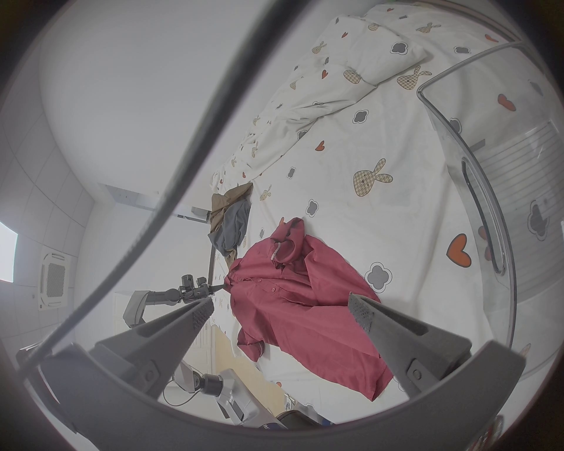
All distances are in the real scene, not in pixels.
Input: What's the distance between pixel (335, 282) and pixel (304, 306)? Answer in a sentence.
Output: Pixel (335, 282) and pixel (304, 306) sit about 0.07 meters from each other.
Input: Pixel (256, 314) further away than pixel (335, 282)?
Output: yes
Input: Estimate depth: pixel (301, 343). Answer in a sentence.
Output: The estimated depth of pixel (301, 343) from the camera is 0.30 meters.
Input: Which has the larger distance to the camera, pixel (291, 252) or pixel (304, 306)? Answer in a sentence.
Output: Of pixel (291, 252) and pixel (304, 306), the one farther from the camera is pixel (291, 252).
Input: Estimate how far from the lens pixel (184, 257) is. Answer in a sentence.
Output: Seen from the camera, pixel (184, 257) lies at a depth of 2.90 meters.
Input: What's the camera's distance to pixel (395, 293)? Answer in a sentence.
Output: Judging by eye, pixel (395, 293) is 0.19 meters from the camera.
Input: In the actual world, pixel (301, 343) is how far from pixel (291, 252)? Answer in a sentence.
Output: The segment joining pixel (301, 343) and pixel (291, 252) has a length of 0.21 meters.
